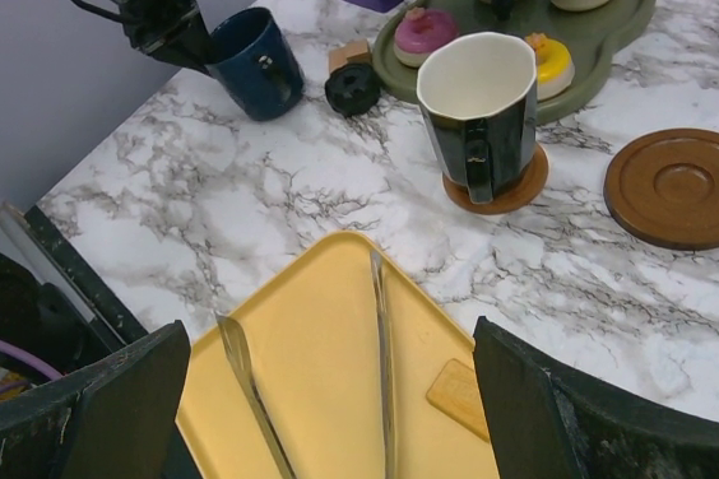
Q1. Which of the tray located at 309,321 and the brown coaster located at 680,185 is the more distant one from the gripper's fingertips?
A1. The brown coaster

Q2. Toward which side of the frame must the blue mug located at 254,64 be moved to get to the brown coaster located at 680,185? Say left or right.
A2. Right

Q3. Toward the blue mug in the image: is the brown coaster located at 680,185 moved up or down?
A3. Up

